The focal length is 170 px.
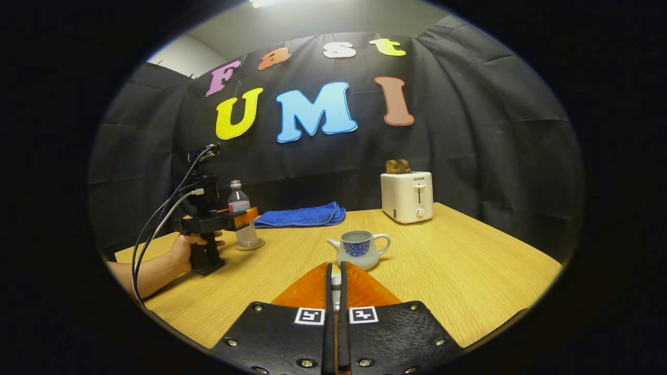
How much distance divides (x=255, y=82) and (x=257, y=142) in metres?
0.453

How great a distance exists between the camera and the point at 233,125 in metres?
0.662

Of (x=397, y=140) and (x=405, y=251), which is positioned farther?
(x=397, y=140)

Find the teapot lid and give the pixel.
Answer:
(336,283)

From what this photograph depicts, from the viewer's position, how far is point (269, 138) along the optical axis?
669 millimetres

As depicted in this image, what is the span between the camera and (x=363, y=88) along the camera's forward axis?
0.622 meters

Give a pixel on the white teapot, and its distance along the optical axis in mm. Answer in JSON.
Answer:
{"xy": [358, 250], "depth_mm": 244}

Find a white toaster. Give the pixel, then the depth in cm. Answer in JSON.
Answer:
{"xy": [406, 197], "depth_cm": 42.5}

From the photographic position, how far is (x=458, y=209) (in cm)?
56.9

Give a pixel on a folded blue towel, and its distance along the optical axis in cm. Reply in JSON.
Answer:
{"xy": [302, 216], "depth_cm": 58.3}

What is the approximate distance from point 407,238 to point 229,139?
0.882 metres

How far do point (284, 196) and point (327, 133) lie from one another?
35.7 centimetres

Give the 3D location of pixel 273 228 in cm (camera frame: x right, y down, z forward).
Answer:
(-21.4, 14.8, 55.4)

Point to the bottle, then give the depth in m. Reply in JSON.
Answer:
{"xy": [239, 201], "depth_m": 0.354}

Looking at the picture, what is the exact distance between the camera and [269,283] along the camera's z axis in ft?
0.744

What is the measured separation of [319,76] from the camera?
2.079 ft

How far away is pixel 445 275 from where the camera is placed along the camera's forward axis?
17.9cm

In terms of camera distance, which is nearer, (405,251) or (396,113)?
(405,251)

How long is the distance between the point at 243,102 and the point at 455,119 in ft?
3.415

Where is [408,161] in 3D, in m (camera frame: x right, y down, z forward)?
(0.312, -0.146, 0.639)

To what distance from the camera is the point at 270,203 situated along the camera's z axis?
0.714 meters

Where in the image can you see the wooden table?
[469,281]
